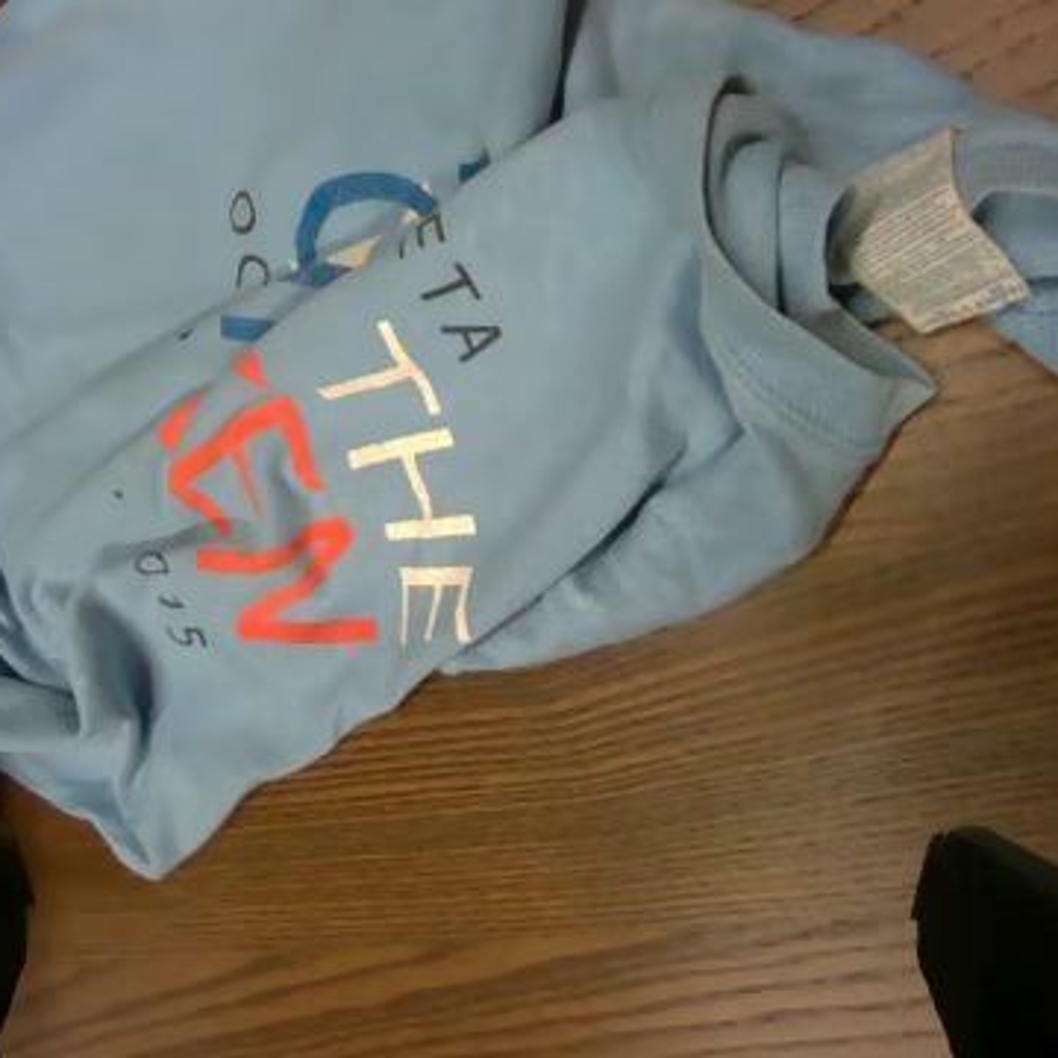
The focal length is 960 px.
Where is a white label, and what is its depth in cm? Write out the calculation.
Location: (927, 260)
Edge pixels: (884, 162), (959, 321)
Apparent span = sqrt((959 - 884)^2 + (321 - 162)^2) = 176 px
Physical span ≈ 3.8 cm
Depth = focal length * physical span / apparent span = 960 * 3.8 / 176 = 20.7 cm
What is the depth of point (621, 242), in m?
0.215
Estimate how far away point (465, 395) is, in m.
0.251
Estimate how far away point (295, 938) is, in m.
0.339
